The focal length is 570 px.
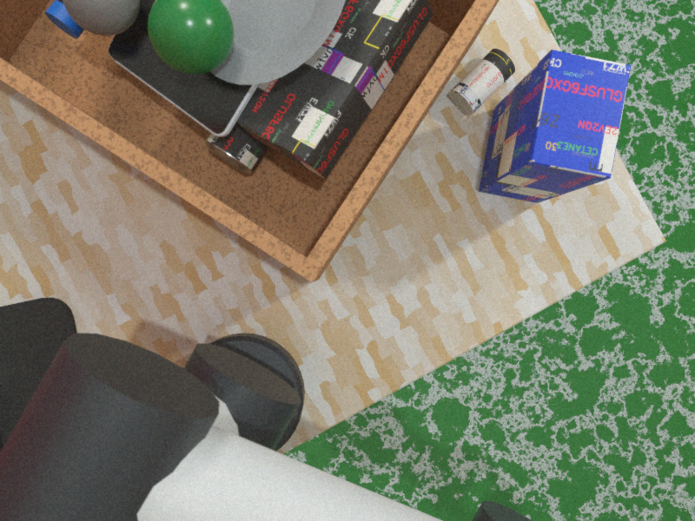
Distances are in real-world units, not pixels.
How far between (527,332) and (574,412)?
23.8 centimetres

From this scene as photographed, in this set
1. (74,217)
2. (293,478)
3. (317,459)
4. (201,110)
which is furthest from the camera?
(317,459)

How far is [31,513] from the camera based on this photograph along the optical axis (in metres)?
0.276

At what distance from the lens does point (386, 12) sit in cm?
47.5

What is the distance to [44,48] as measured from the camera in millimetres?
585

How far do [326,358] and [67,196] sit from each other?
312mm

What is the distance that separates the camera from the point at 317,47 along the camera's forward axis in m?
0.447

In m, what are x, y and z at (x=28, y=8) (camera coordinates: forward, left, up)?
(0.565, 0.316, 0.250)

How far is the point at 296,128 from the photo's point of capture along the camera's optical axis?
479 mm

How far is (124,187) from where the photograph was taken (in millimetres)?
587

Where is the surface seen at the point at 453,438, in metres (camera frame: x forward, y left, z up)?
(1.450, -0.268, -0.450)

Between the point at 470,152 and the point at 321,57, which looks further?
the point at 470,152

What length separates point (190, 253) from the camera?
58.7cm

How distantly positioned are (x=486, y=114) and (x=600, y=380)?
1101 mm

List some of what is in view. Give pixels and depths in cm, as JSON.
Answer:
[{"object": "battery", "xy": [482, 82], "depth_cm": 56.4}, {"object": "ball", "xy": [191, 34], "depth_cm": 43.0}, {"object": "box", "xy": [556, 128], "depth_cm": 43.6}]

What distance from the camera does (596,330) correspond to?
4.802ft

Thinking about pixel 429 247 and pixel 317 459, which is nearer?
pixel 429 247

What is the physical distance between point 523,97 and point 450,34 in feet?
0.476
